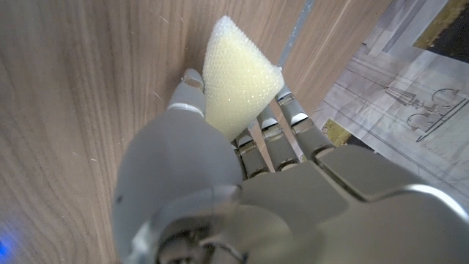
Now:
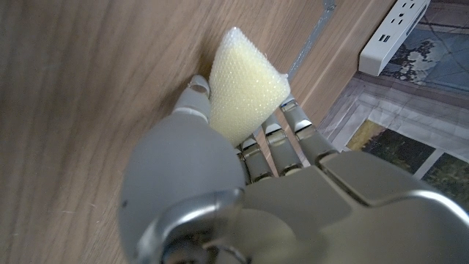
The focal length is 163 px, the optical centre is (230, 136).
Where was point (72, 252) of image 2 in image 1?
[173, 81]
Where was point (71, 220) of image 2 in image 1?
[167, 34]
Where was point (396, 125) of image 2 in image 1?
out of view
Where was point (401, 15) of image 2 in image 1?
out of view
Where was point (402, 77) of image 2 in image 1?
out of view
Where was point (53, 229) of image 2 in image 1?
[156, 40]
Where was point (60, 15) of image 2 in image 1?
out of view
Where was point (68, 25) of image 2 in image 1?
out of view
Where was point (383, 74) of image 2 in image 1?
out of view
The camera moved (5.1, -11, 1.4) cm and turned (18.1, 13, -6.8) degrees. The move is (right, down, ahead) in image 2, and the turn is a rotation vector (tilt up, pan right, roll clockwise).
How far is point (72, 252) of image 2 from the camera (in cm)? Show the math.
Match in image 1: (173, 81)
Lens distortion: small, but non-square pixels can throw off triangulation
Depth: about 15.5 cm
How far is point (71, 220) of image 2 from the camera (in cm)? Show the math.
Match in image 1: (167, 34)
Lens distortion: small, but non-square pixels can throw off triangulation
Depth: about 13.8 cm
